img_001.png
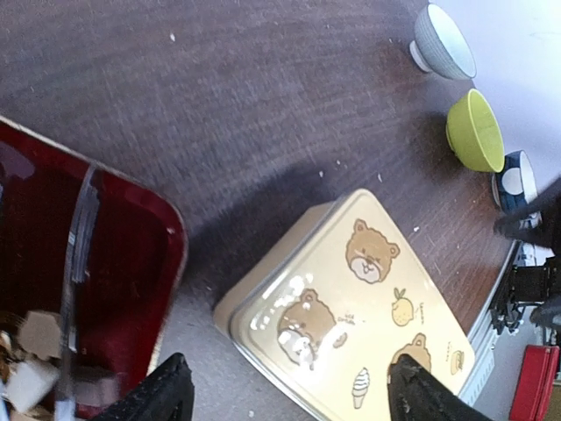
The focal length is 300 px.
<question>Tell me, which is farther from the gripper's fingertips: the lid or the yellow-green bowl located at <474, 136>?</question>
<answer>the yellow-green bowl</answer>
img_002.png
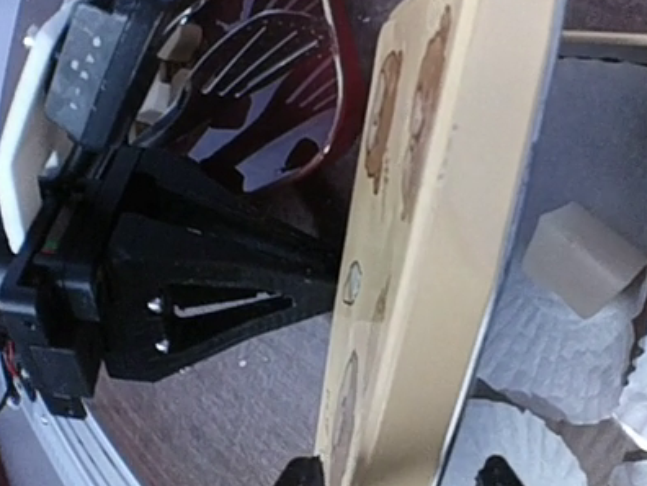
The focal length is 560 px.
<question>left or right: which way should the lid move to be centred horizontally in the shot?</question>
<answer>left</answer>
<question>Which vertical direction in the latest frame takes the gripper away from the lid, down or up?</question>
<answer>down</answer>
